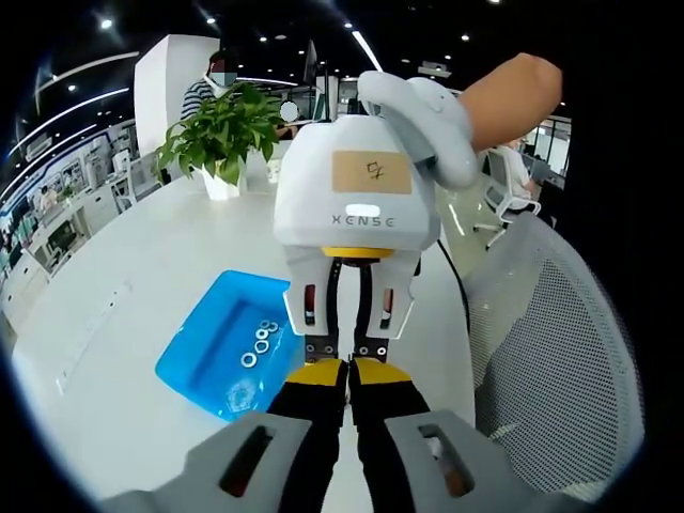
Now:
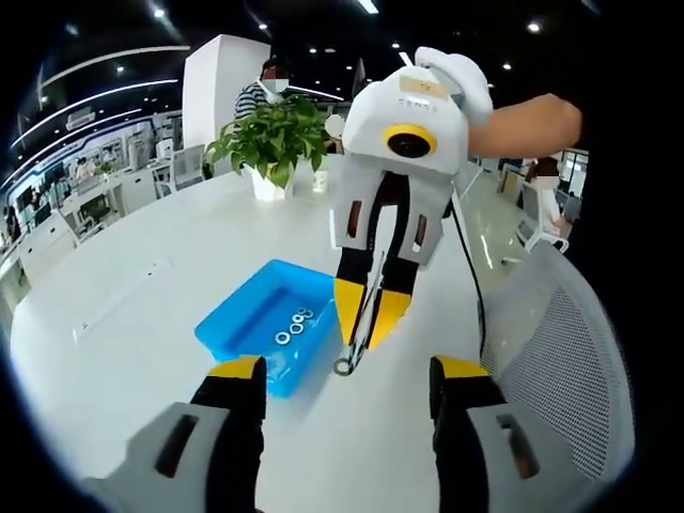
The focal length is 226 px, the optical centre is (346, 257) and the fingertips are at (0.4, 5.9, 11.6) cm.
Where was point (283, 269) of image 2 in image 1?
[239, 280]
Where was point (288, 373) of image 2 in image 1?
[258, 402]
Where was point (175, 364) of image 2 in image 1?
[148, 405]
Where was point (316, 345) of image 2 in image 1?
[285, 367]
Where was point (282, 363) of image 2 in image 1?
[252, 390]
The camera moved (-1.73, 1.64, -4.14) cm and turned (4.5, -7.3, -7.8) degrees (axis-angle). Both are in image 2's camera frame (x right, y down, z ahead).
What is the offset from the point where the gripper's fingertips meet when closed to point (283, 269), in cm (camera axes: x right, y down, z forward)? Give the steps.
Match in image 1: (239, 280)
Lens distortion: too large to triangulate
Estimated depth ~ 32.5 cm
Right of the camera ~ -9.2 cm
Down from the camera ~ 1.9 cm
Offset = (right, down, depth) - fingertips = (-9.2, 1.9, 32.5) - (0.4, 5.9, 11.6) = (-9.6, -4.0, 20.9) cm
Would the fingertips close on that exact spot? no
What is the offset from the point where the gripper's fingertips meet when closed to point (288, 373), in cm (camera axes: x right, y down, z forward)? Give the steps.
Match in image 1: (258, 402)
Lens distortion: too large to triangulate
Estimated depth ~ 18.5 cm
Right of the camera ~ -5.4 cm
Down from the camera ~ 10.8 cm
Offset = (right, down, depth) - fingertips = (-5.4, 10.8, 18.5) - (0.4, 5.9, 11.6) = (-5.8, 4.9, 6.9) cm
Would the fingertips close on that exact spot? no
